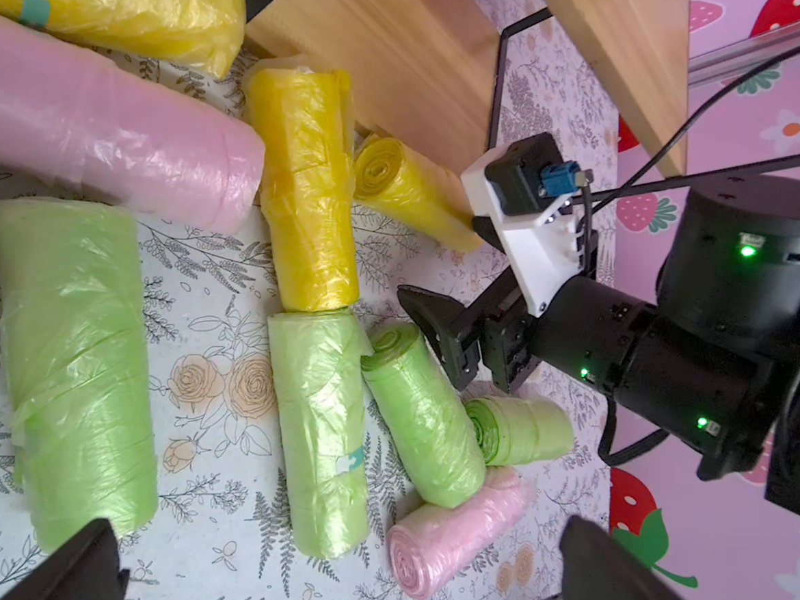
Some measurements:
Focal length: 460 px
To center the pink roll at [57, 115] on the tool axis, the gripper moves 120 millimeters left and 58 millimeters up.
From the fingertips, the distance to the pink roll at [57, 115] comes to 189 millimeters.
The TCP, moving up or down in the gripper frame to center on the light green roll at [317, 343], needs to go 69 millimeters down.
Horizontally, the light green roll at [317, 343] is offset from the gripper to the left.
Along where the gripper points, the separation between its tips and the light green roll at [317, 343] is 164 millimeters.
